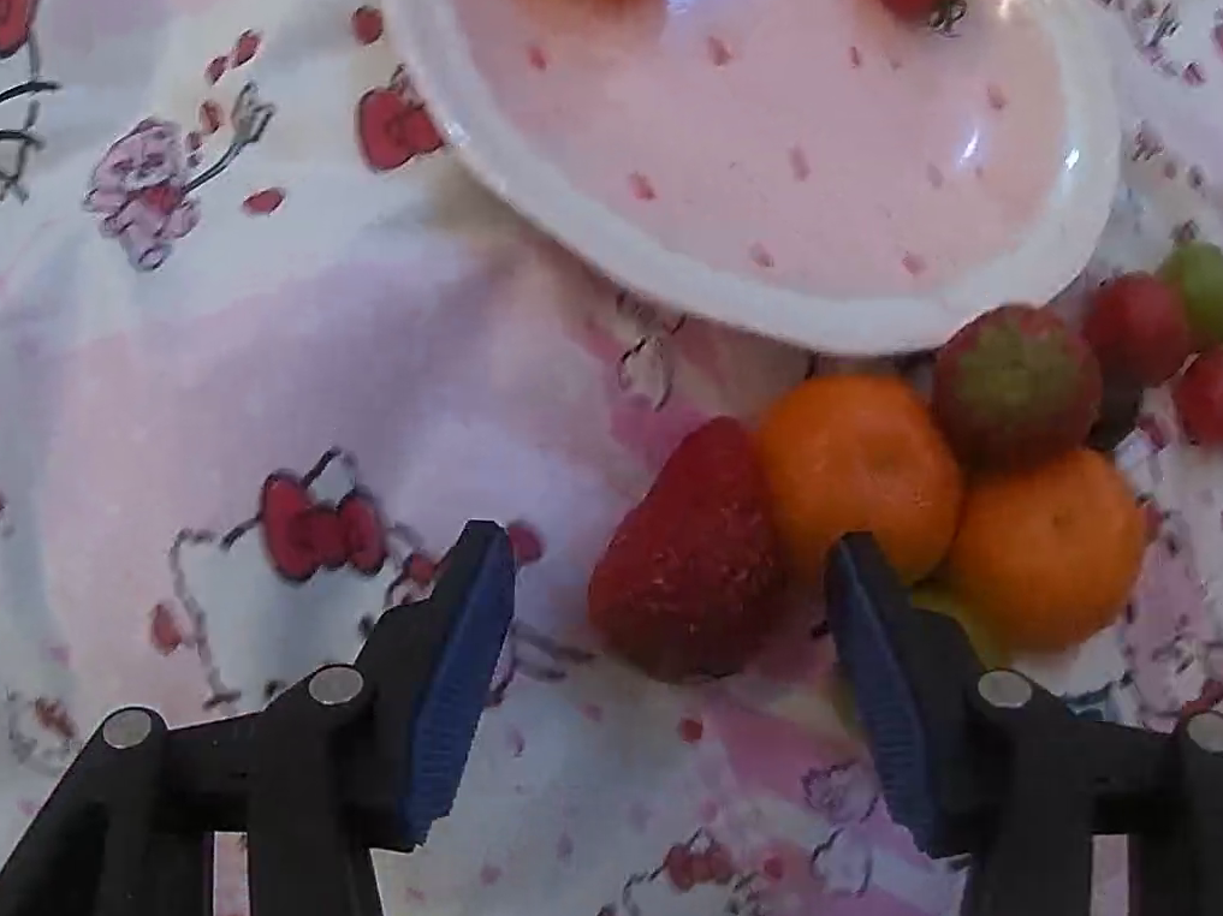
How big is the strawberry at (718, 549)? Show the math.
Real span ≈ 3.8 cm
Edges: (635, 666), (770, 479)
Span in the image = √((770 − 635)² + (666 − 479)²) = 231 px
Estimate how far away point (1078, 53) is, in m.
0.186
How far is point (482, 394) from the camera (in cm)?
13.5
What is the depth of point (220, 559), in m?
0.107
